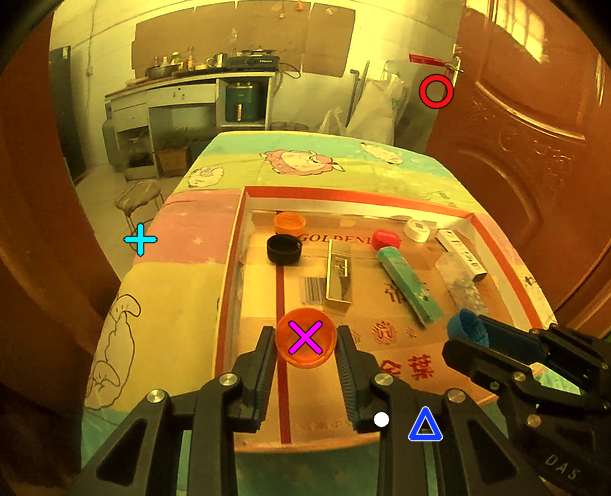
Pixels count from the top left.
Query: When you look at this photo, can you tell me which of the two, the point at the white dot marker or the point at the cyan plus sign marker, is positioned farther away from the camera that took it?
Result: The point at the cyan plus sign marker.
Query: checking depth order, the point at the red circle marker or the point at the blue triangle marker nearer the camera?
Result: The point at the blue triangle marker.
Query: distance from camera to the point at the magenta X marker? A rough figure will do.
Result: Roughly 112 mm.
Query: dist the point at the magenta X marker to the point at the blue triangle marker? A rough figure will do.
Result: Roughly 69 mm.
